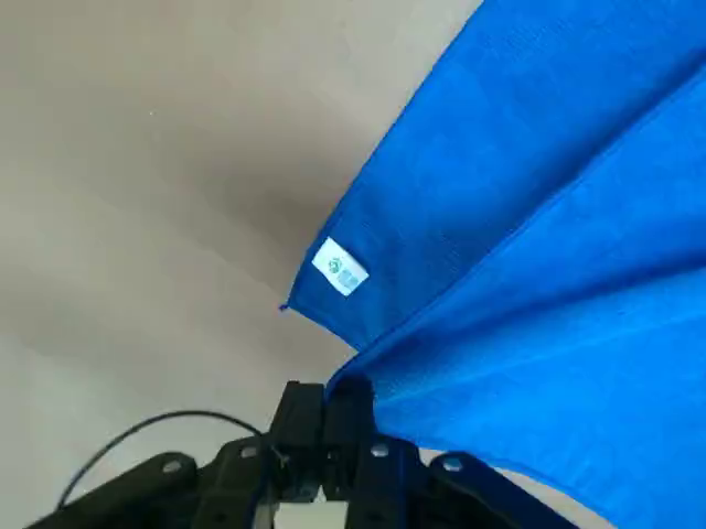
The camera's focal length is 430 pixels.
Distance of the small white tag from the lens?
about 27.3 centimetres
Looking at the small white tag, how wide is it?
about 2.2 centimetres
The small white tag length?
about 3.3 centimetres
